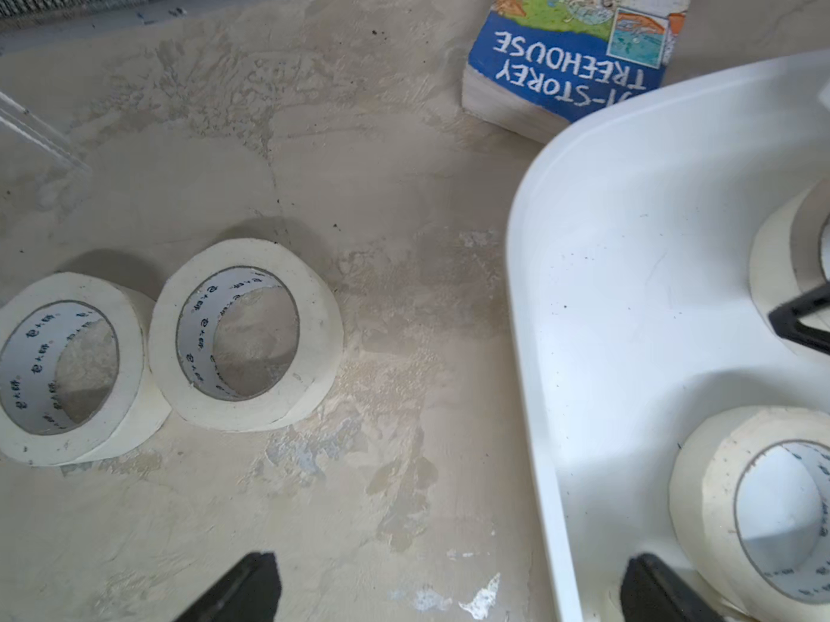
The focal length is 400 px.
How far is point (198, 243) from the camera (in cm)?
29.3
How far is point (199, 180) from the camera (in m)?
0.300
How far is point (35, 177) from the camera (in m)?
0.304
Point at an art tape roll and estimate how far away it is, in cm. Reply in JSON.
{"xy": [26, 422], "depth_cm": 24.8}
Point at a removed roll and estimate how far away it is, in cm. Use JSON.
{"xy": [828, 216], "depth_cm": 24.3}
